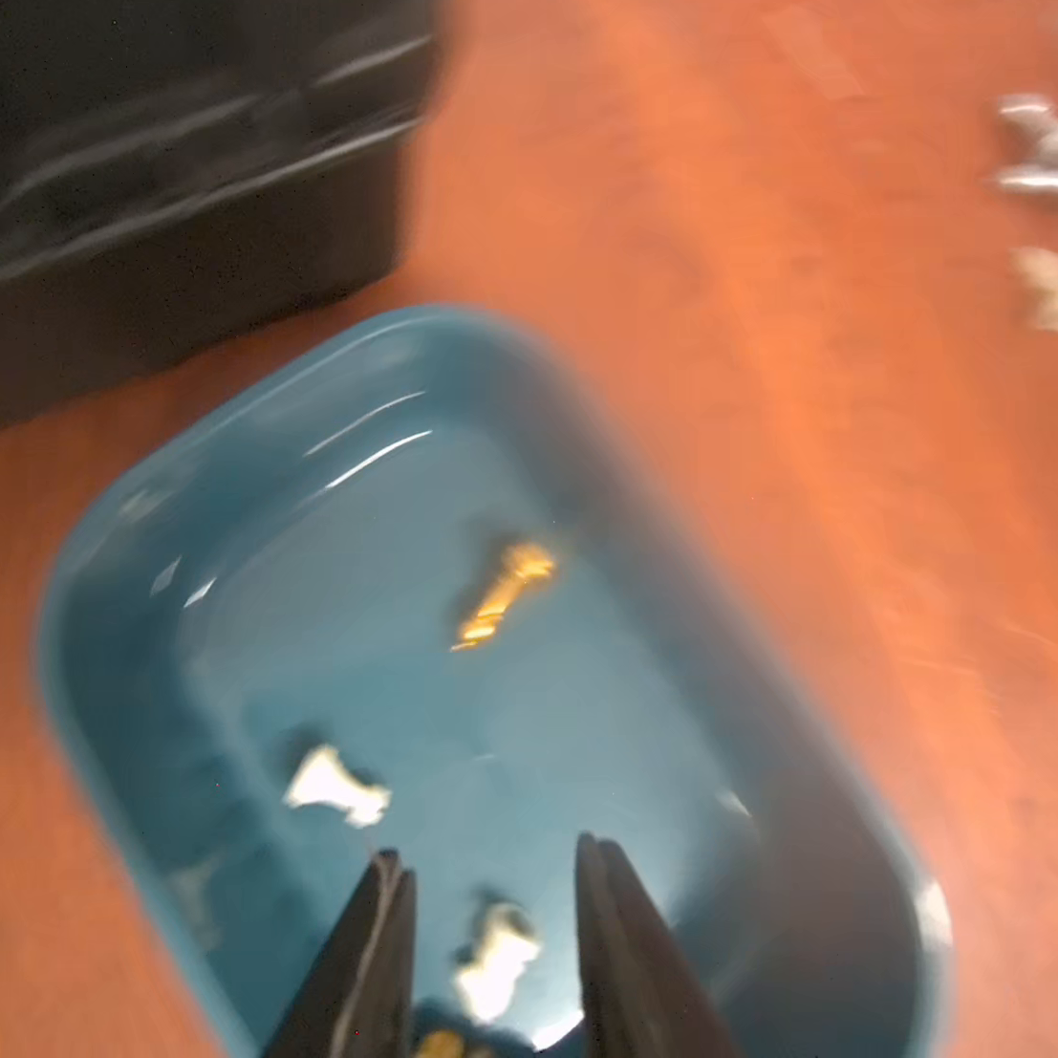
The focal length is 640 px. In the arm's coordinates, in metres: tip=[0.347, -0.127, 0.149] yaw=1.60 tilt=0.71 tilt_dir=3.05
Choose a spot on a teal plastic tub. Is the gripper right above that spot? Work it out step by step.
Teal plastic tub: pixel (270, 573)
Spot straight below the gripper: (467, 741)
Gap right in the image ≈ -0.070 m
Gap up in the image ≈ 0.054 m
Image right, in the arm's axes = (cos(yaw), sin(yaw)) = (cos(1.60), sin(1.60)) = (-0.029, 1.000)
Image up, in the arm's axes = (-sin(yaw), cos(yaw)) = (-1.000, -0.029)
Move = gap right * image right + gap up * image up = -0.070 * (-0.029, 1.000) + 0.054 * (-1.000, -0.029) = (-0.052, -0.072) m
New position = tip + move = (0.347, -0.127) + (-0.052, -0.072) = (0.295, -0.199) m
Distance to move = sqrt((-0.052)^2 + (-0.072)^2) = 0.089 m
Lined up (within 0.02 m)? 0.089 >= 0.02, so no
